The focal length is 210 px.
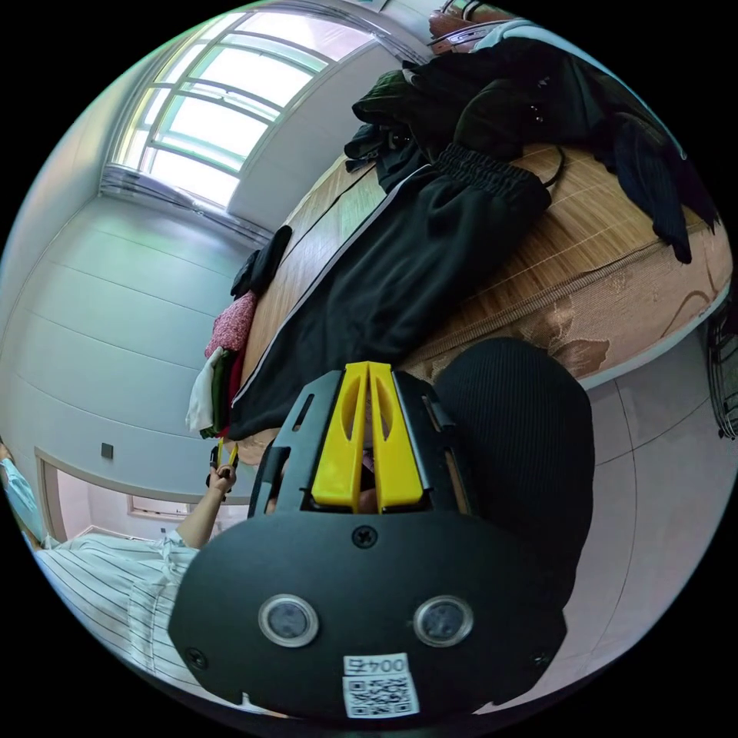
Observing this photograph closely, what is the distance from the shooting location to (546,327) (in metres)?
0.19

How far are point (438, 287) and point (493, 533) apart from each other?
25.3 cm

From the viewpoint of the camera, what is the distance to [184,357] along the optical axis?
5.548 ft

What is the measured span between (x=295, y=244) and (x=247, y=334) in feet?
1.98

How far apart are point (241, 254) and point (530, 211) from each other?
3.33 metres

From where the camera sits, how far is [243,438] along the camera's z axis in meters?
0.75

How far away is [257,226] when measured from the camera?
2.31 m

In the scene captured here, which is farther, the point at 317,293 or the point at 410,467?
the point at 317,293

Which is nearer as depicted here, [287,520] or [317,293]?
[287,520]

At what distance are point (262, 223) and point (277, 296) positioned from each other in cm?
237.6

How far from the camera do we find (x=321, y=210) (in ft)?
2.88

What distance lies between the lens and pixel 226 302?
2173mm

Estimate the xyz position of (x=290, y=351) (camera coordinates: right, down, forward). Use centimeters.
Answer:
(-20.5, -5.8, 54.7)

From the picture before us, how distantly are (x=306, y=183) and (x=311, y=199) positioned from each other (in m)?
1.24

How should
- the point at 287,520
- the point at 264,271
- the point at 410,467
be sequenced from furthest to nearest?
the point at 264,271, the point at 410,467, the point at 287,520

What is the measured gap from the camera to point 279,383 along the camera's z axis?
22.26 inches

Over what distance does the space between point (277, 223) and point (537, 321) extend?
3189mm

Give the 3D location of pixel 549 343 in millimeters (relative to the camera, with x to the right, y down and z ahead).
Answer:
(214, -35, 198)

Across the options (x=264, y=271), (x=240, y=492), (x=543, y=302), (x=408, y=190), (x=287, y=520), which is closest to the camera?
(x=287, y=520)

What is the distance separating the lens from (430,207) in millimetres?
252

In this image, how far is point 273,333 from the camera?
80.9 centimetres

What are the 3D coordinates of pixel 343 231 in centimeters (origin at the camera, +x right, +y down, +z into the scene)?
(-7.7, -45.6, 60.0)

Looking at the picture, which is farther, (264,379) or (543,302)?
(264,379)
